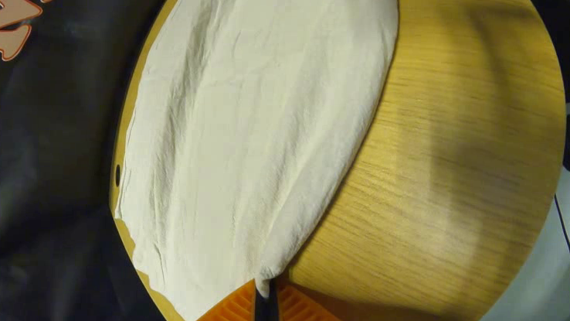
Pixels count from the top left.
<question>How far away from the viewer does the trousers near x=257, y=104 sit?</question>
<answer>0.151 m</answer>
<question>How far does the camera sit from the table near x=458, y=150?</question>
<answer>0.077 m</answer>
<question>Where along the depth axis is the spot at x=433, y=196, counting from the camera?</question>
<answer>0.082 m</answer>
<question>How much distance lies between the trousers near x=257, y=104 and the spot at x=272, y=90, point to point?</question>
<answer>0.014 m</answer>
